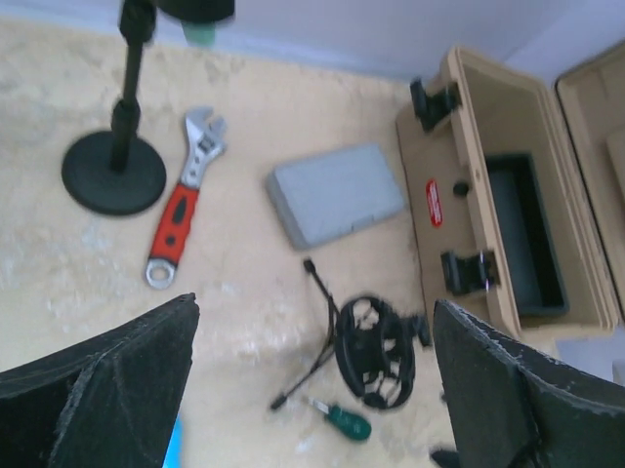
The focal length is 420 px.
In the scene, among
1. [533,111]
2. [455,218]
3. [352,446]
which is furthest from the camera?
[533,111]

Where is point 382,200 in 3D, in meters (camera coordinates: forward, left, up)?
(0.625, -0.105, 0.050)

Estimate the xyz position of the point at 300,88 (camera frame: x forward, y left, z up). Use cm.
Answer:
(68.5, 1.9, 23.7)

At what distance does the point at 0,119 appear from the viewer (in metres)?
0.474

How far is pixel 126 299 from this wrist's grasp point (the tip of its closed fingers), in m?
0.386

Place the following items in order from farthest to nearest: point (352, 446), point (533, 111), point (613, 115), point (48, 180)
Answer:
1. point (533, 111)
2. point (613, 115)
3. point (352, 446)
4. point (48, 180)

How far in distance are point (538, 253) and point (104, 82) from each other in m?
0.689

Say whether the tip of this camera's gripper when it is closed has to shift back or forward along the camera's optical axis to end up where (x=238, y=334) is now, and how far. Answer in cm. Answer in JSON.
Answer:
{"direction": "forward", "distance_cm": 36.7}

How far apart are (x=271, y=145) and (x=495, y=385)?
0.569 meters

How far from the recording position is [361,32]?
70.3 centimetres

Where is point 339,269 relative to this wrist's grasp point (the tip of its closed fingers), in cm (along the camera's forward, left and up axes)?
(46.2, -3.8, -2.6)

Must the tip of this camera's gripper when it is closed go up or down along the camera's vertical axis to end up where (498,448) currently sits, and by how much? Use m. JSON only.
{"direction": "down", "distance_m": 0.021}

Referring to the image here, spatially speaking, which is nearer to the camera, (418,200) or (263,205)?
(263,205)

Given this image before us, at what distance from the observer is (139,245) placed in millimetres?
496

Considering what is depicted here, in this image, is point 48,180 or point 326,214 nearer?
point 48,180

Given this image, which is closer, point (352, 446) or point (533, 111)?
point (352, 446)

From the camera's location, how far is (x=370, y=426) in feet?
1.709

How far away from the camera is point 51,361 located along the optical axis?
0.090 m

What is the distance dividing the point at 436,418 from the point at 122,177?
0.535 m

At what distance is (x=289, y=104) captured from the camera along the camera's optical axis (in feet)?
2.179

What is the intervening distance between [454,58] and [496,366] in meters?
0.622

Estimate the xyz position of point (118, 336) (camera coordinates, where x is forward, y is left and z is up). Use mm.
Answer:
(104, 47, -25)

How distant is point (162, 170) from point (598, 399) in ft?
1.719

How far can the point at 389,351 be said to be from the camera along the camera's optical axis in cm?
33.2

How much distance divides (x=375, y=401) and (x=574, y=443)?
27.2cm

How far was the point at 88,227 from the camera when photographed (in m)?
0.478

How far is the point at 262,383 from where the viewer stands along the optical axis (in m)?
0.509
